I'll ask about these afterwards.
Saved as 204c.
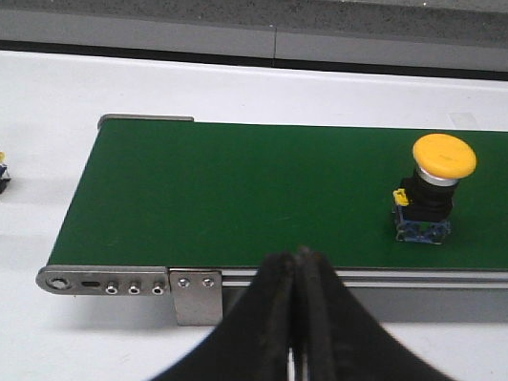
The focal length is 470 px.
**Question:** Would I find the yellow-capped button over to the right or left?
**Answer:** right

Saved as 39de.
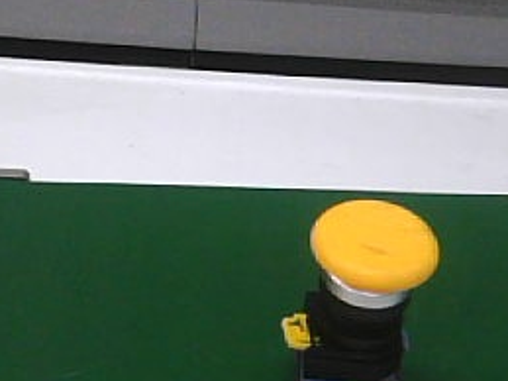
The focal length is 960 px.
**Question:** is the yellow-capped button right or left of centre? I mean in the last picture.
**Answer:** right

